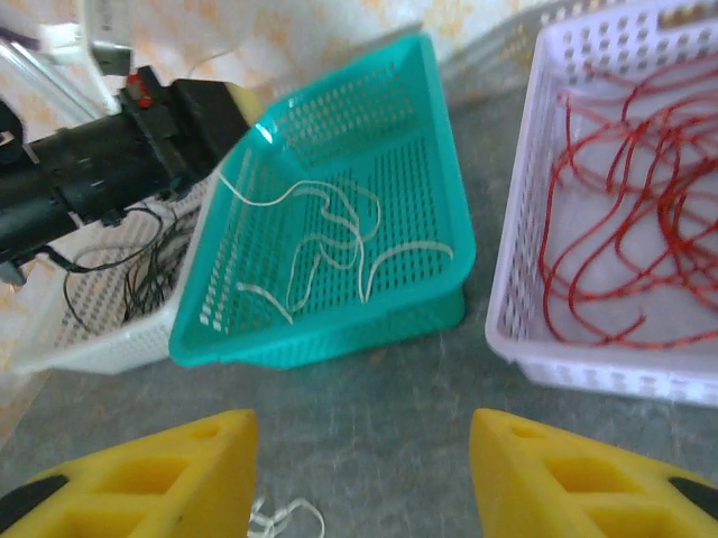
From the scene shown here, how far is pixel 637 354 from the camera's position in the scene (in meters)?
0.217

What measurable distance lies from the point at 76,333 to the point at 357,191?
0.394m

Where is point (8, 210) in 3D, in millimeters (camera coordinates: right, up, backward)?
(-194, 30, -237)

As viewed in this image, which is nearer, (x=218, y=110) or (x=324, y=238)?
(x=218, y=110)

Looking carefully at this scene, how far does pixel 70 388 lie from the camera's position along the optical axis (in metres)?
0.591

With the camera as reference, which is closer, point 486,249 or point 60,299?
point 486,249

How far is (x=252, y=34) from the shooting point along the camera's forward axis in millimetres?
568

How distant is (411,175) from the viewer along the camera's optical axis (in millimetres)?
501

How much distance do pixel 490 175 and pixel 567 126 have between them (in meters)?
0.082

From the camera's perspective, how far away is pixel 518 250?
11.92 inches

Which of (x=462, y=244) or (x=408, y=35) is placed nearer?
(x=462, y=244)

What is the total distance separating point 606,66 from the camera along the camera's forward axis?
415 millimetres

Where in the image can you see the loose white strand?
(274,520)

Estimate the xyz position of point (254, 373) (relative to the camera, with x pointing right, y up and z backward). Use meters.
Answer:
(-0.111, -0.110, -0.445)

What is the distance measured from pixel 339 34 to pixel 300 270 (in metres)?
0.297

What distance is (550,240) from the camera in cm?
36.4

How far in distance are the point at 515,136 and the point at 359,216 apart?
0.620 ft

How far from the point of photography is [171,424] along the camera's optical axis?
0.460 meters
